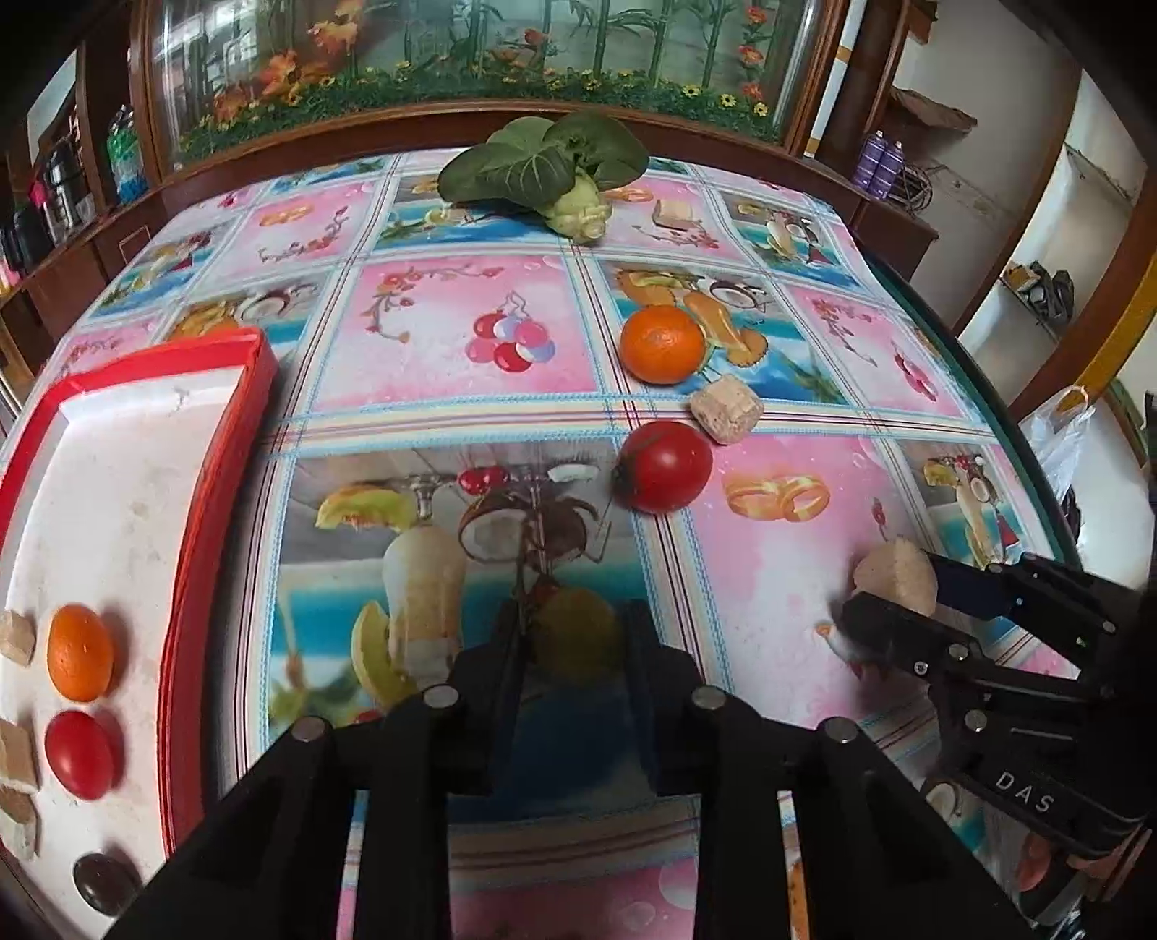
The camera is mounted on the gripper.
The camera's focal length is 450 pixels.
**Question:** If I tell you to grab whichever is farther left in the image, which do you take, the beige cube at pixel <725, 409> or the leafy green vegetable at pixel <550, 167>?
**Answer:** the leafy green vegetable

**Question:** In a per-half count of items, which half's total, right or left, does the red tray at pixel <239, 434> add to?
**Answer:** left

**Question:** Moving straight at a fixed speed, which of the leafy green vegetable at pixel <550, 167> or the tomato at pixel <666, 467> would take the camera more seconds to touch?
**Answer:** the leafy green vegetable

